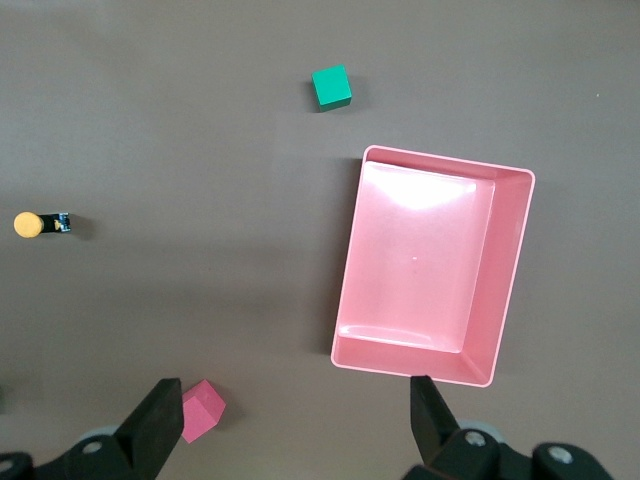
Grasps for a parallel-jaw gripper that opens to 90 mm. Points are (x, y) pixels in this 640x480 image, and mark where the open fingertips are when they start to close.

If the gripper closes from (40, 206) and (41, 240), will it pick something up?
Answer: Yes

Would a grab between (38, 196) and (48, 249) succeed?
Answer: Yes

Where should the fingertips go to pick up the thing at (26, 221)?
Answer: [[38, 205], [45, 241]]

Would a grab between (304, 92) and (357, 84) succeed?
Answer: Yes

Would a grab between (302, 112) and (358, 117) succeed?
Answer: No

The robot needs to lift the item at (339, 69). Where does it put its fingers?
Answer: [[309, 96], [353, 85]]

